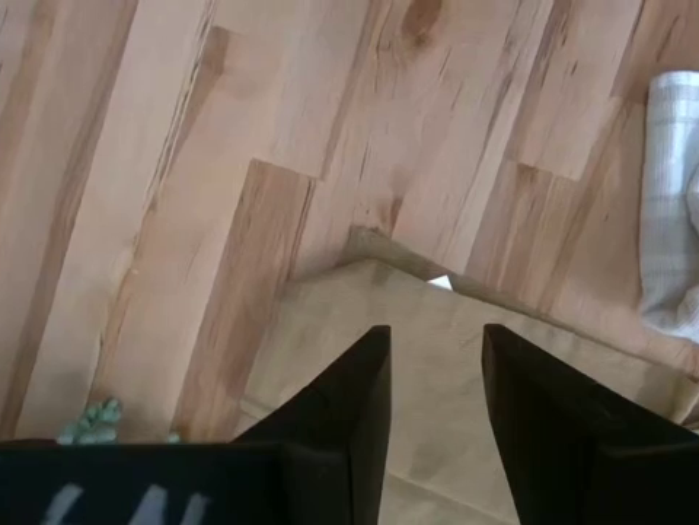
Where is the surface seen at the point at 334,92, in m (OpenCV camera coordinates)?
(-0.008, -0.092, 0.259)

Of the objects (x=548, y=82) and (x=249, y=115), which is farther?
(x=249, y=115)

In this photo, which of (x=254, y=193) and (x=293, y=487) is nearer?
(x=293, y=487)

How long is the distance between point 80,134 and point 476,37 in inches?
8.97

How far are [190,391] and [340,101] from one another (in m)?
0.187

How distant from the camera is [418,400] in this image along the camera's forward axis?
0.830ft

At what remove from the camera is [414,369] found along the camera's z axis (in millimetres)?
252

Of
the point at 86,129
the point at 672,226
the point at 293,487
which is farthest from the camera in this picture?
the point at 86,129

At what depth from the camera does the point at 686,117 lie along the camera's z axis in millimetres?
223

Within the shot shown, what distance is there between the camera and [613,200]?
0.783 ft

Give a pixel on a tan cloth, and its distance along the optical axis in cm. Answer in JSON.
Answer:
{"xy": [347, 312], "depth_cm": 26.6}

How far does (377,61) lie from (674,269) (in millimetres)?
194

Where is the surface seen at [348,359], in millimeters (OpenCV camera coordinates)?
(0, 17, 86)

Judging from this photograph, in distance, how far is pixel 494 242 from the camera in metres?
0.250

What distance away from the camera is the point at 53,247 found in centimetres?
29.1

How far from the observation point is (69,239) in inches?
11.39

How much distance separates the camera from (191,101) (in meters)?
0.271

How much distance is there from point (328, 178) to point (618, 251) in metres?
0.162
